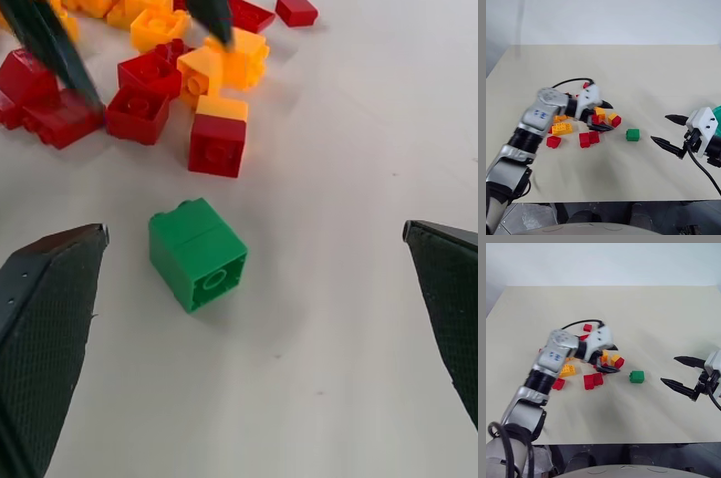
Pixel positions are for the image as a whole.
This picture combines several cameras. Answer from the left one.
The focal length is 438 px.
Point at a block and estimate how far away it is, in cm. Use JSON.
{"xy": [198, 255], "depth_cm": 18.5}
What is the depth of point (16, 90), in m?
0.251
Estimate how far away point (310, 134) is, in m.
0.298
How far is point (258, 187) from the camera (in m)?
0.261
